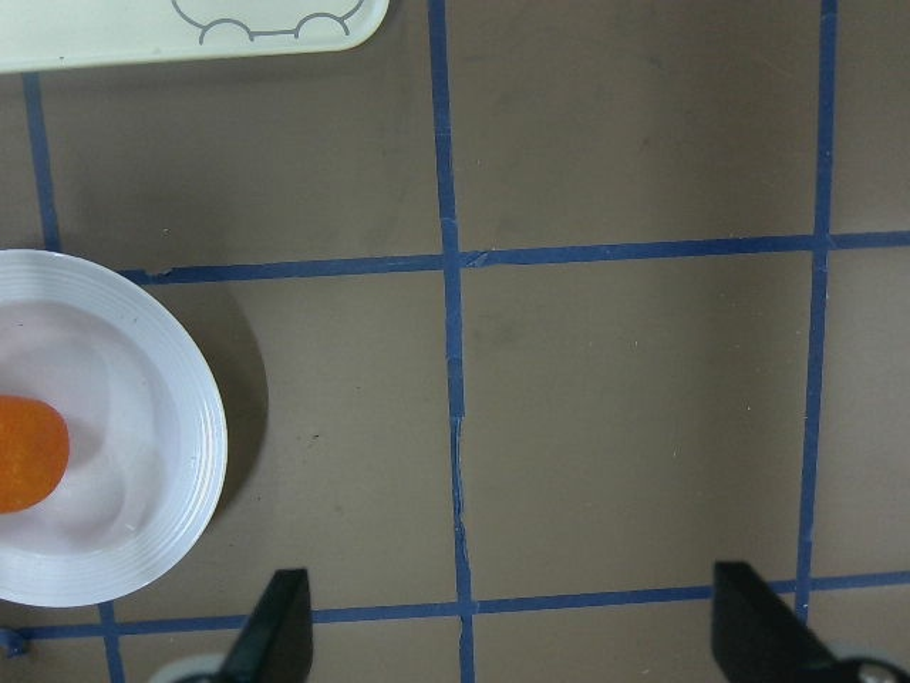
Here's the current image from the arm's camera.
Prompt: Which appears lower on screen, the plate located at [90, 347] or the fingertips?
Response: The fingertips

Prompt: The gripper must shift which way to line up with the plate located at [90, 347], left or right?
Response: left

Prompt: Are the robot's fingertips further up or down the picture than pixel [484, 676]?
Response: Up

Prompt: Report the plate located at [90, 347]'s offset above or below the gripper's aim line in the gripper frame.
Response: Up: 2.6 cm

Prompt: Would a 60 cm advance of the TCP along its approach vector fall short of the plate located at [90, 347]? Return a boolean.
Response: False

